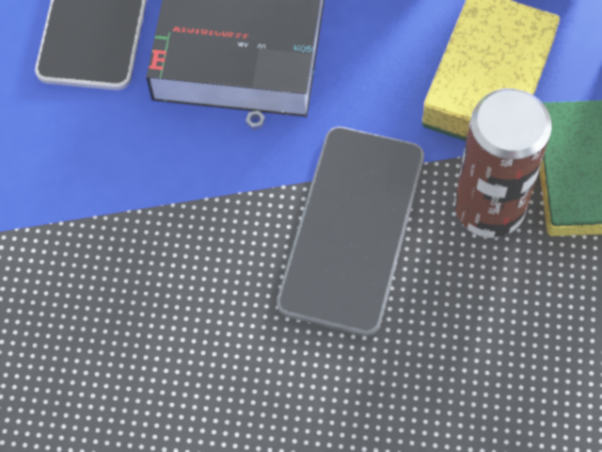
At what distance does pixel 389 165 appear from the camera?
1.000 m

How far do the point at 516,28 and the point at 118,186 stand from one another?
329 mm

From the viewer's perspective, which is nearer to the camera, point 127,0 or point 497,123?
point 497,123

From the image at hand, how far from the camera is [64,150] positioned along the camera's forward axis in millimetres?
1020

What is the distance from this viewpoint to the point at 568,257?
0.975 meters

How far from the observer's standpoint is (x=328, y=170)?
0.999 m

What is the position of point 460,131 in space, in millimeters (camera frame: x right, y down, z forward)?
(121, -72, 1005)

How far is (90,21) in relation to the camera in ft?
3.475

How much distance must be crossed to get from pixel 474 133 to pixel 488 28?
0.174 metres

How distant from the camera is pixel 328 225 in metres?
0.980

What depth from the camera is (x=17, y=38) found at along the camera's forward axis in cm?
106.4

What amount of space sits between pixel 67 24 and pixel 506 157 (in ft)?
1.290

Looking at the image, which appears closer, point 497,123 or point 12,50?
point 497,123

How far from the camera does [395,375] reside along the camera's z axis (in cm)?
94.0

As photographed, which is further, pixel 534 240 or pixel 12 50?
pixel 12 50

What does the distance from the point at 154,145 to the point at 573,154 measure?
317 mm

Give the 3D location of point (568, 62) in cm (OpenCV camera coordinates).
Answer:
(21.1, -12.9, 104.4)
